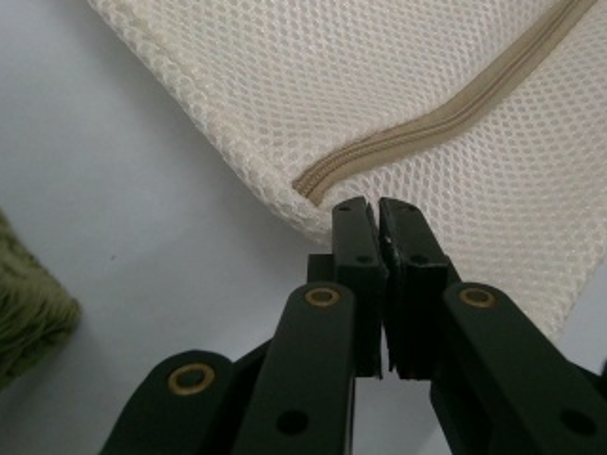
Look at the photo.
Is the spot at <606, 21> nearer to the camera than the tan zipper at pixel <423, 133>, or the other way round?
1) the tan zipper at pixel <423, 133>
2) the spot at <606, 21>
=> 1
From the camera, how far is the spot at <122, 338>?
1) 12 centimeters
2) 27 centimeters
3) 60 centimeters
4) 130 centimeters
=> 1
What margin of depth does the spot at <513, 264> have over the spot at <469, 431>?
1) 8 centimeters
2) 4 centimeters
=> 1
I'm trying to figure out if the spot at <507, 258> or the spot at <497, 342> is closer to the camera. Which?
1) the spot at <497, 342>
2) the spot at <507, 258>
=> 1
